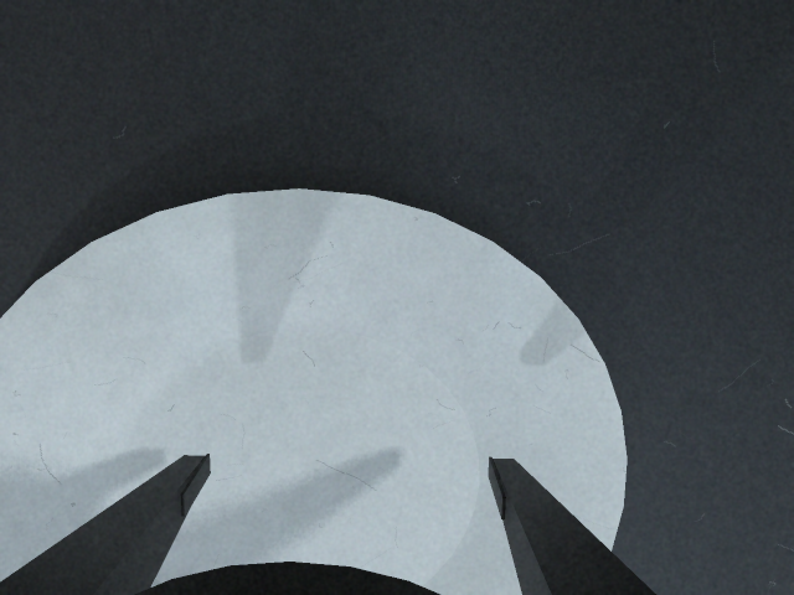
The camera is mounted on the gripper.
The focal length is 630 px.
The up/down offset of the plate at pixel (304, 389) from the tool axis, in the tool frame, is 0.01 meters up.
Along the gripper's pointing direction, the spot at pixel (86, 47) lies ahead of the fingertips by 0.01 meters.
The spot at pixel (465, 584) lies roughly 0.08 meters from the fingertips.
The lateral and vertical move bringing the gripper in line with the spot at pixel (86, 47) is 0.06 meters left and 0.10 meters up.
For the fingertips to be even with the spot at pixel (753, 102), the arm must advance 0.04 meters.
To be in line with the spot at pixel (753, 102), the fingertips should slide 0.11 meters right.
